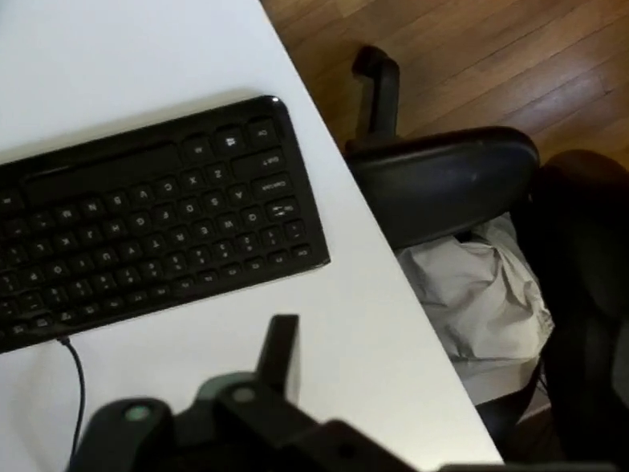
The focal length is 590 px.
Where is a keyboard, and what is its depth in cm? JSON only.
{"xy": [62, 242], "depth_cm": 43.6}
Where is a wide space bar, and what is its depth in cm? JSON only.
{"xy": [137, 168], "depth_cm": 42.2}
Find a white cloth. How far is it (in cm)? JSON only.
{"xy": [469, 276], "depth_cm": 70.2}
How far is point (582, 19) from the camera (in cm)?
113.5
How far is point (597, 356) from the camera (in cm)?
72.8
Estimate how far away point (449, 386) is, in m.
0.558
